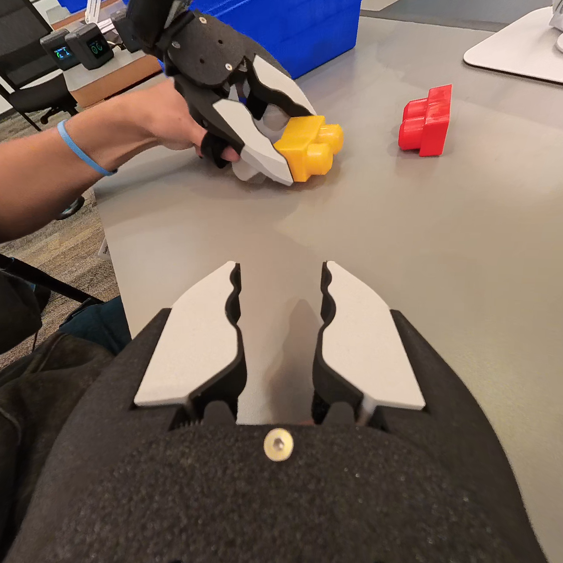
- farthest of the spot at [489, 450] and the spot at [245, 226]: the spot at [245, 226]
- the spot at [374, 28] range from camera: 0.42 m
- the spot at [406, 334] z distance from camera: 0.08 m
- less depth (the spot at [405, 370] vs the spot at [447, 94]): the spot at [405, 370]
